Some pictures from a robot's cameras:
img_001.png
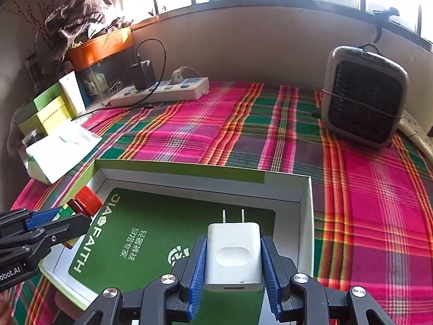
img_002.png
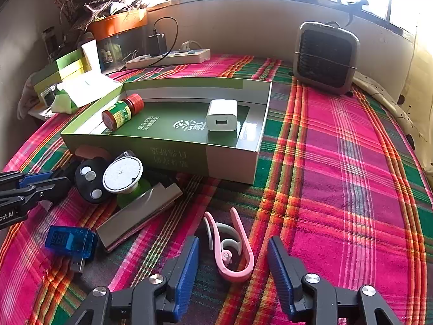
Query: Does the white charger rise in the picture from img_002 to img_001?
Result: no
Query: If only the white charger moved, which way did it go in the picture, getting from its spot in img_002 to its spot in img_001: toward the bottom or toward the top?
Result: toward the bottom
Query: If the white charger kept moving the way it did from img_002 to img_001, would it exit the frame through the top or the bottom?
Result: the bottom
